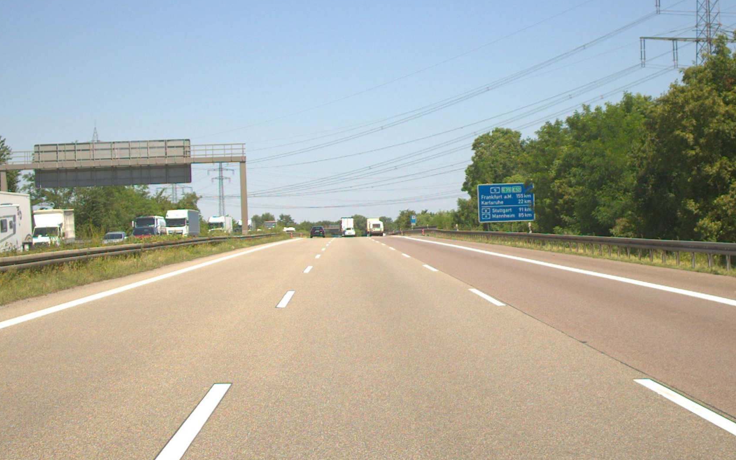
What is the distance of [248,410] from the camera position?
11911mm

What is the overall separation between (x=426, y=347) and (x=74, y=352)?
4.09m

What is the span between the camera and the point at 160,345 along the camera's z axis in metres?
18.1

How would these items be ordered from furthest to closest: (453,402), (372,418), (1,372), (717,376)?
(1,372) → (717,376) → (453,402) → (372,418)

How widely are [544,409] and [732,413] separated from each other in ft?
4.73

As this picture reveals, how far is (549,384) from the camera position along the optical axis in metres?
13.4

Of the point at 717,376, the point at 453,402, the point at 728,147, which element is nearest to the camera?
the point at 453,402

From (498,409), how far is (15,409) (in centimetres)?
388

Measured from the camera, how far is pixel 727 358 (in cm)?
1585

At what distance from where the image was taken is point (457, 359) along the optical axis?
1614 centimetres

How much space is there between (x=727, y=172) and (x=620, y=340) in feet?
131

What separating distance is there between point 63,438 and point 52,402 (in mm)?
2146

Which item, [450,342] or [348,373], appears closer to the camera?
[348,373]

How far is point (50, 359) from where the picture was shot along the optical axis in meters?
16.4

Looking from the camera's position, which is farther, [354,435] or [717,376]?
[717,376]

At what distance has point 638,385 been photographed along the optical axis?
43.6 feet

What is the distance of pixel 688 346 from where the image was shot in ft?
57.0

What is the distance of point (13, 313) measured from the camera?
81.7 feet

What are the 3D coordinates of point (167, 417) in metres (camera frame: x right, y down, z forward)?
(-1.55, 1.43, 11.53)

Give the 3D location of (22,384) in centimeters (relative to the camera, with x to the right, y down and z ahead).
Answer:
(-321, 142, 1393)

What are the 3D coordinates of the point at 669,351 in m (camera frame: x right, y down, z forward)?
(3.37, 1.35, 16.71)

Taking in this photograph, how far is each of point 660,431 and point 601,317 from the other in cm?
1216
